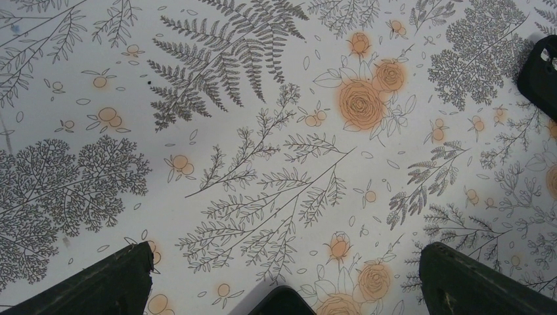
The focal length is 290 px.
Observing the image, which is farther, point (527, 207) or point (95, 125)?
point (527, 207)

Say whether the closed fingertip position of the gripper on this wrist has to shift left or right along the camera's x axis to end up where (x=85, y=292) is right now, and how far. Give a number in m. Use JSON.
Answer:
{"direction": "left", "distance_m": 0.047}

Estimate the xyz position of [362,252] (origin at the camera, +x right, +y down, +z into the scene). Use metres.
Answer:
(0.064, 0.075, 0.220)

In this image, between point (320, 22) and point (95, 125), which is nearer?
point (95, 125)

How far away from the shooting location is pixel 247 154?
21.4cm

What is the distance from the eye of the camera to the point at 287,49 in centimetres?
23.4

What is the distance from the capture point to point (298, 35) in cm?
23.9

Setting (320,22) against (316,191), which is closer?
(316,191)

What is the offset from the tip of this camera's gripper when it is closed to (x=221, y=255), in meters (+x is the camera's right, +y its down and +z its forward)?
(-0.042, 0.035, 0.103)

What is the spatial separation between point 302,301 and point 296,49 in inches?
7.64

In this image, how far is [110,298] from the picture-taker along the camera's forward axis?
0.075 m

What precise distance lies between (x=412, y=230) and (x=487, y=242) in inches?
2.95

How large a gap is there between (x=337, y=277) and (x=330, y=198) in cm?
5.9

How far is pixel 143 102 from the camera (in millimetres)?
204

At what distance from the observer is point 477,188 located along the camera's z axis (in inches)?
9.94

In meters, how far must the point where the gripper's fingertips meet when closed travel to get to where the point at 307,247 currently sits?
0.123

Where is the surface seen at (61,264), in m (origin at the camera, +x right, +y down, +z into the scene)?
(-0.138, 0.068, 0.177)

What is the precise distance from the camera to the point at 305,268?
0.686 feet

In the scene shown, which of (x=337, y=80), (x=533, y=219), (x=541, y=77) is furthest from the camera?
(x=541, y=77)

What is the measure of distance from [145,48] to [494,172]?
31.7cm

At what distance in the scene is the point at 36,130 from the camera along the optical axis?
0.611ft

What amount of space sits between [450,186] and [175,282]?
235 millimetres

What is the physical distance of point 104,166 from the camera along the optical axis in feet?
0.628

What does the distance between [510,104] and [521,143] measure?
0.129 ft

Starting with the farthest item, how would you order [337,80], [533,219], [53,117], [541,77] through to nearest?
[541,77] > [533,219] > [337,80] > [53,117]

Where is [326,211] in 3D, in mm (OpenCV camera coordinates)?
(36, 42, 219)

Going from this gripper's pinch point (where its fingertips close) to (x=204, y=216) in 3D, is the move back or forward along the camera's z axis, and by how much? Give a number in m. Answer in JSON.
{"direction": "forward", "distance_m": 0.105}
